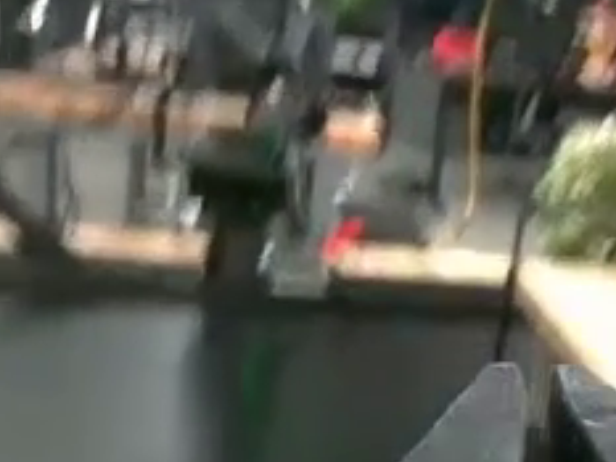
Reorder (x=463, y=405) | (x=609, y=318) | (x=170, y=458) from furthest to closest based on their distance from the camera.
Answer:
(x=170, y=458)
(x=609, y=318)
(x=463, y=405)

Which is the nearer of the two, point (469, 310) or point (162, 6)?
point (162, 6)

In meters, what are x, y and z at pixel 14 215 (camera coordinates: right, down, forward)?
(-0.258, -0.013, 0.840)

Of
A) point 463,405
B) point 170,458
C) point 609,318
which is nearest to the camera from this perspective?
point 463,405

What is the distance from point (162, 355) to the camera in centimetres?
71.1

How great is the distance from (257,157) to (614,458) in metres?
0.68

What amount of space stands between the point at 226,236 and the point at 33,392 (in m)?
0.23

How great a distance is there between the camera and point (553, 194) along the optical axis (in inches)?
23.41

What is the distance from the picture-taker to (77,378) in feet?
2.17

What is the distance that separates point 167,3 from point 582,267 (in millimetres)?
319

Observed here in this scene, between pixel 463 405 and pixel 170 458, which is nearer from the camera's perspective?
pixel 463 405

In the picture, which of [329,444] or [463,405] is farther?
[329,444]

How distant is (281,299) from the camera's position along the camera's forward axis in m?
0.85

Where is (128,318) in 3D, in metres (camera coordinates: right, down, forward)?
(-0.151, 0.076, 0.782)

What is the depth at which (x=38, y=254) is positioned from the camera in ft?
2.84

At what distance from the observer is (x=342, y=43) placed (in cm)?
62.6

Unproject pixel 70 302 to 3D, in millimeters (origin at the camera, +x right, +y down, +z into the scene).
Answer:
(-205, 64, 809)

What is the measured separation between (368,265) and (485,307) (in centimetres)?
13.2

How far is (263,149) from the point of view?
0.74 m

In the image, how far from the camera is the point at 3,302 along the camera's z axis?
31.50 inches

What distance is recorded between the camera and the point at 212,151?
2.464 feet

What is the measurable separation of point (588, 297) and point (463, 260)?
538 millimetres

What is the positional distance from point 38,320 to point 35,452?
22.0 cm
